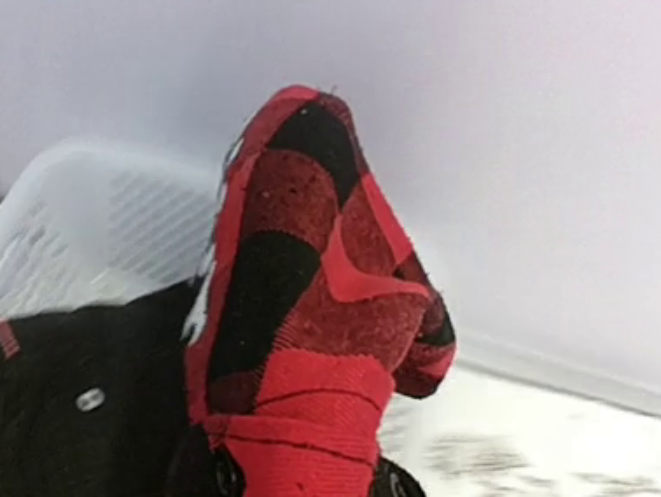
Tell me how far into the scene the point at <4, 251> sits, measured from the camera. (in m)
0.306 m.
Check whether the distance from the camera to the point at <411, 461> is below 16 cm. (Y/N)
N.
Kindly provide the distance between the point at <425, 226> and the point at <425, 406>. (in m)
0.138 m.
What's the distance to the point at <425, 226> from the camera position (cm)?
37.2 cm.
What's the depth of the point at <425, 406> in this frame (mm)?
419 mm.
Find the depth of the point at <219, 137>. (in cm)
34.8 cm.
